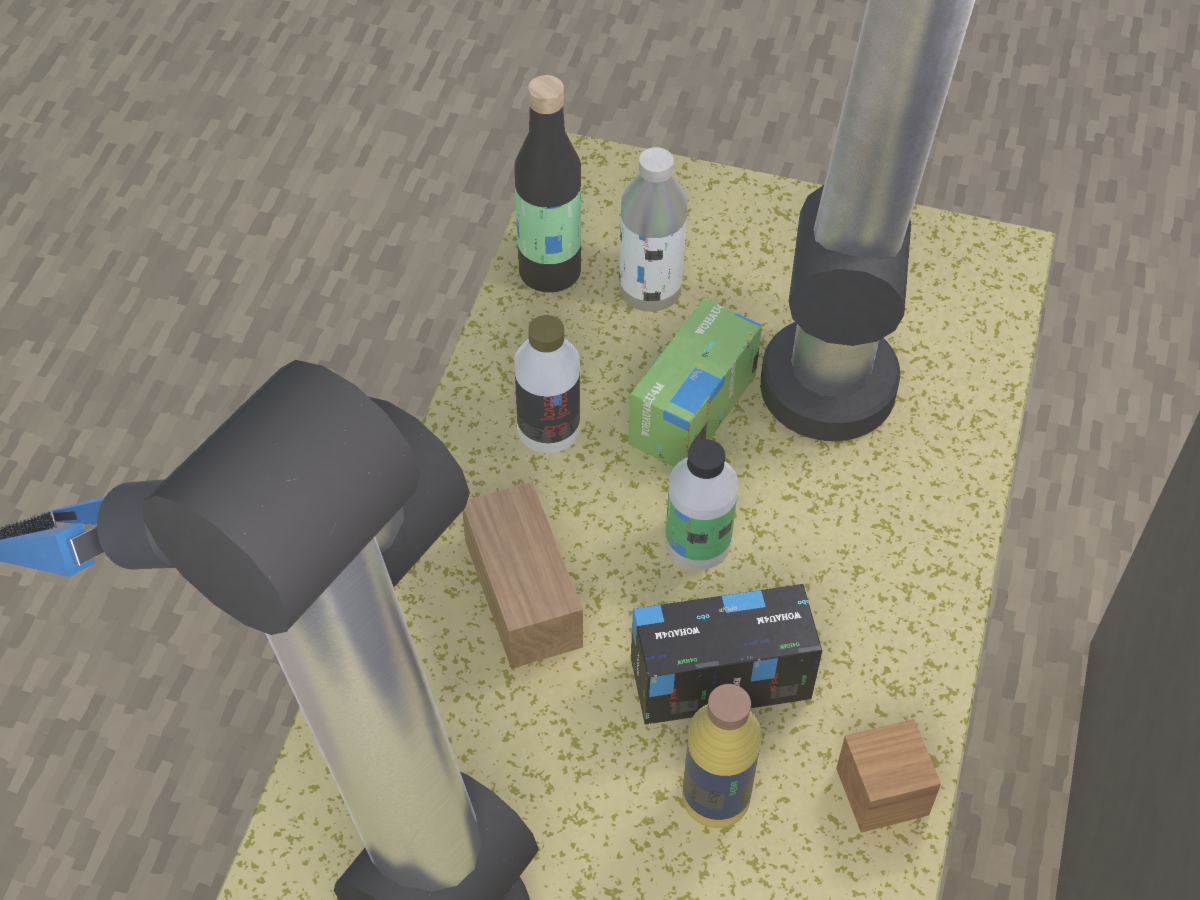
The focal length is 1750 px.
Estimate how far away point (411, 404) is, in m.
2.499
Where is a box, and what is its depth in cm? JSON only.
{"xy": [724, 651], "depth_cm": 134.3}
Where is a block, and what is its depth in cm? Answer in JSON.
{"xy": [523, 575], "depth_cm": 140.5}
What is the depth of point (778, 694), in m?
1.391
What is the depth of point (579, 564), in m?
1.483
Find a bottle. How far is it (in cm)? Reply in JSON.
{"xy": [652, 234], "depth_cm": 156.4}
